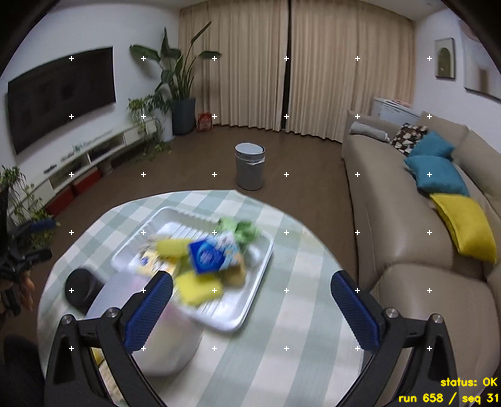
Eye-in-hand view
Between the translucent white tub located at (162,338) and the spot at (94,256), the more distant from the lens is the spot at (94,256).
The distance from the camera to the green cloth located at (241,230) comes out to 12.3 inches.
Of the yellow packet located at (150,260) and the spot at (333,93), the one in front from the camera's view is the yellow packet located at (150,260).
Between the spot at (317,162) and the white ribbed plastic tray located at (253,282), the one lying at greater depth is the spot at (317,162).
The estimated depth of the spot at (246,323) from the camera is 10.1 inches.
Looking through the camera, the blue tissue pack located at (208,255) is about 10.8 inches away.
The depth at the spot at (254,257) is 13.8 inches.
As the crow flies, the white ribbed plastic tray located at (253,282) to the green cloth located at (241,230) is 3.4 inches.
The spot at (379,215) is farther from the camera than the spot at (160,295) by 22.5 inches.
